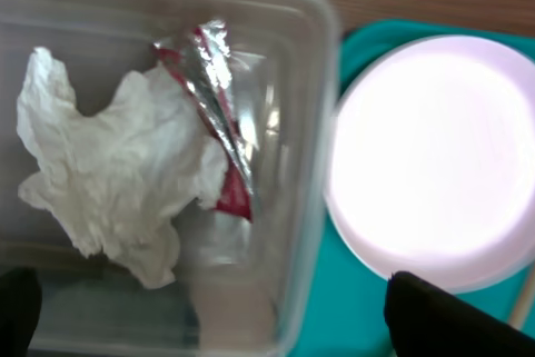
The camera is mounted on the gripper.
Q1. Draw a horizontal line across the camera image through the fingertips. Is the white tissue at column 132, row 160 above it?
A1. yes

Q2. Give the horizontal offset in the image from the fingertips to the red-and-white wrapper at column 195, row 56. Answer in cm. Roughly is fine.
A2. left by 1 centimeter

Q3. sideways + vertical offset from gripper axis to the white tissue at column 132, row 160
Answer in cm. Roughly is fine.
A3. left by 5 centimeters / down by 4 centimeters

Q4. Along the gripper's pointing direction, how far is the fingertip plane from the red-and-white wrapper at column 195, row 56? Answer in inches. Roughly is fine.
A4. 5 inches

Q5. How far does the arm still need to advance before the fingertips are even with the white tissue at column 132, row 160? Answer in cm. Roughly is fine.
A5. 15 centimeters

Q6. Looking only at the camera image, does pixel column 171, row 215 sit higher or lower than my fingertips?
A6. higher

